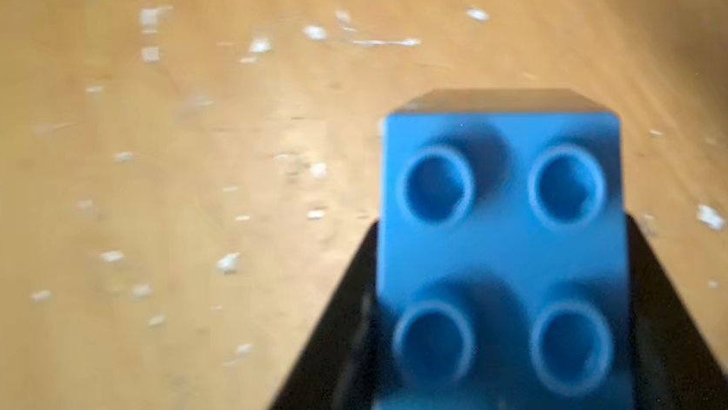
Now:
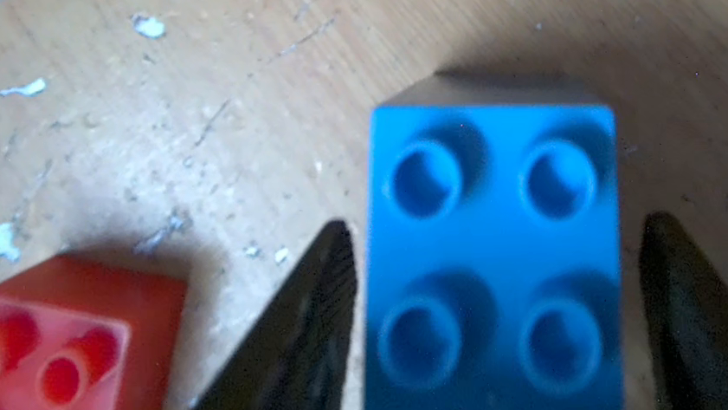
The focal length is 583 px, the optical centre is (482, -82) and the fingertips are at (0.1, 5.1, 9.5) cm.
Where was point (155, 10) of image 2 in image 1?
[480, 5]
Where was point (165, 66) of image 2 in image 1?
[484, 38]
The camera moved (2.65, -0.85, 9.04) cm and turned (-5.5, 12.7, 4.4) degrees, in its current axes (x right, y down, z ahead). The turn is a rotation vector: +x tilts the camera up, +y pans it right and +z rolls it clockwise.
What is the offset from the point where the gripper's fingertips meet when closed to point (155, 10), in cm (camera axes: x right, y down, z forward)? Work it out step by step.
Match in image 1: (480, 5)
Lens distortion: small
Without the rotation = (480, 5) rotated by (5.5, -12.7, -4.4) degrees = (354, -45)
Disparity in x = 354 - 155 = 199 px
Pixels from centre = 354 - 482 = -128 px
Depth = (focal length * move right - pixels from centre * move ahead) / disparity = (583 * 2.65 - (-128) * 9.04) / 199 = (1544.95 - (-1157.12)) / 199 = 2702.07 / 199 = 13.6 cm
Right of the camera: about -7.7 cm
Down from the camera: about 2.0 cm
From the fingertips = (right, down, depth) - fingertips = (-7.7, 2.0, 13.6) - (0.1, 5.1, 9.5) = (-7.8, -3.1, 4.1) cm
Between the fingers? no
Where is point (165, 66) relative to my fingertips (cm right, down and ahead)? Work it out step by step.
Match in image 1: (484, 38)
Lens distortion: small
Without the rotation = (484, 38) rotated by (5.5, -12.7, -4.4) degrees = (361, -13)
Disparity in x = 361 - 165 = 196 px
Pixels from centre = 361 - 482 = -121 px
Depth = (focal length * move right - pixels from centre * move ahead) / disparity = (583 * 2.65 - (-121) * 9.04) / 196 = (1544.95 - (-1093.84)) / 196 = 2638.79 / 196 = 13.5 cm
Right of the camera: about -7.4 cm
Down from the camera: about 3.2 cm
From the fingertips = (right, down, depth) - fingertips = (-7.4, 3.2, 13.5) - (0.1, 5.1, 9.5) = (-7.5, -1.9, 4.0) cm
Between the fingers? no
